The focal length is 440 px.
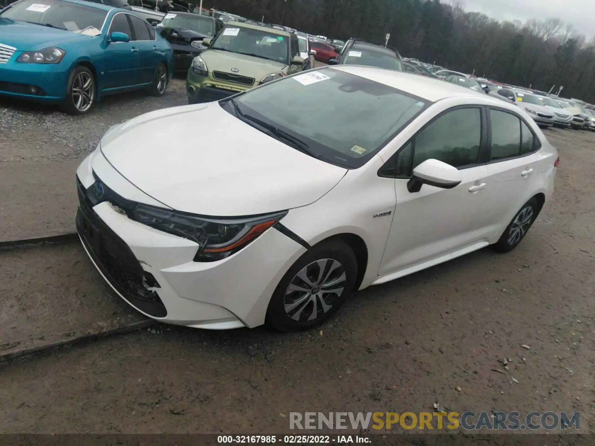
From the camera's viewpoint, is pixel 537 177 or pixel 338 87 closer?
pixel 338 87

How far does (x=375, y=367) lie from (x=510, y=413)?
877 mm

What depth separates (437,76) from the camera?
21.0 metres

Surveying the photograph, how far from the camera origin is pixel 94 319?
8.69 ft

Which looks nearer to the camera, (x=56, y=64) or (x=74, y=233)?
(x=74, y=233)

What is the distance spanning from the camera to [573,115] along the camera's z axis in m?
23.6

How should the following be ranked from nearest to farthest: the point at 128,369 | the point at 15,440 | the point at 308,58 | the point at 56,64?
the point at 15,440 < the point at 128,369 < the point at 56,64 < the point at 308,58

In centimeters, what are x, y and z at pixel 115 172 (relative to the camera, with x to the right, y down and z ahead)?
(-107, -30, 261)

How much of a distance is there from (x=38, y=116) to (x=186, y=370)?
16.6 feet

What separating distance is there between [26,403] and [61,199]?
7.67 ft

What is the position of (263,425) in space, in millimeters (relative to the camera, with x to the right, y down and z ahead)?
(-175, 1052, 2303)

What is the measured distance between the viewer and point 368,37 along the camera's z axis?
2995 inches

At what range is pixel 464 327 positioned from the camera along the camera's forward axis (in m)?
3.49

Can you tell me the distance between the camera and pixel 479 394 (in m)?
2.85

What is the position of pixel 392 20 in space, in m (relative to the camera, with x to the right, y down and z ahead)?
(16.81, -35.68, 78.12)

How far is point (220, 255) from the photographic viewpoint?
7.59ft

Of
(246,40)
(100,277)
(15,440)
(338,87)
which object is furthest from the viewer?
(246,40)

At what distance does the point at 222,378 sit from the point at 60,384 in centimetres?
82

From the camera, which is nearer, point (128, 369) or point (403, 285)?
point (128, 369)

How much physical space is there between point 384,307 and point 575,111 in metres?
26.4

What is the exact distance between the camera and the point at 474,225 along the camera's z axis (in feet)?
12.6

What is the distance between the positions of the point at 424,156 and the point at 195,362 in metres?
2.01

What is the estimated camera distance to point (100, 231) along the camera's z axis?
2.52 m
